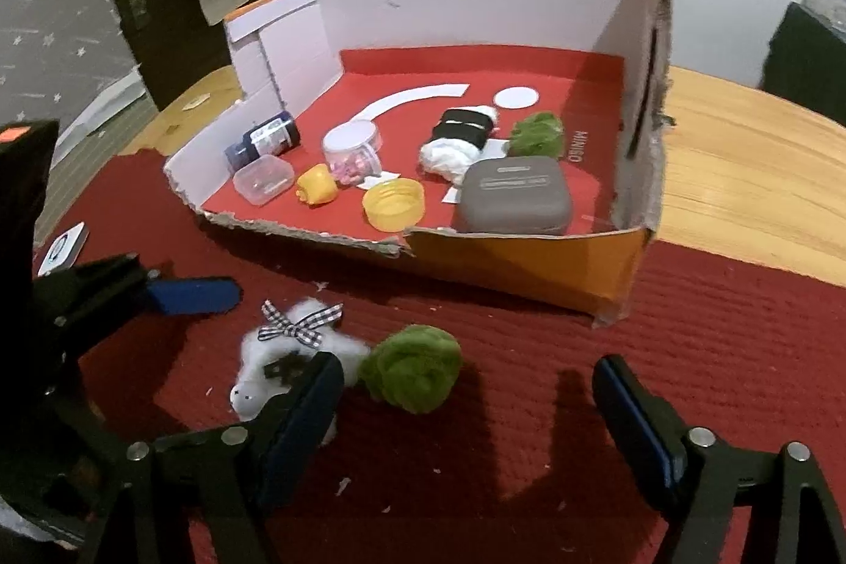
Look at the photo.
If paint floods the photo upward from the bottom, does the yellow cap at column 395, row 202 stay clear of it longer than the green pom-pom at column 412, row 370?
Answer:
Yes.
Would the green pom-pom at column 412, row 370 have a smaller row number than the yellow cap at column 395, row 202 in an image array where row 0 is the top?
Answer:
No.
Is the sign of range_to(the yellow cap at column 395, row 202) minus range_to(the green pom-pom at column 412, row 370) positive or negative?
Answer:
Positive.
